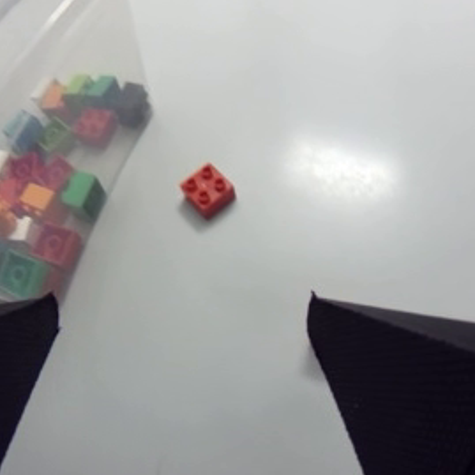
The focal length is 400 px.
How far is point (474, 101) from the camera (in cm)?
31.5
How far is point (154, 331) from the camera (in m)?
0.289
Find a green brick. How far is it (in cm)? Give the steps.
Position in the image: (82, 195)
Edges: (76, 213), (95, 175)
Size in pixels = √((95 − 76)² + (213 − 175)²) = 42 px
Real size ≈ 3.5 cm
Distance from the camera = focal length × real size ÷ size in pixels = 400 × 3.5 ÷ 42 = 33.3 cm
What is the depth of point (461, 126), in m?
0.306
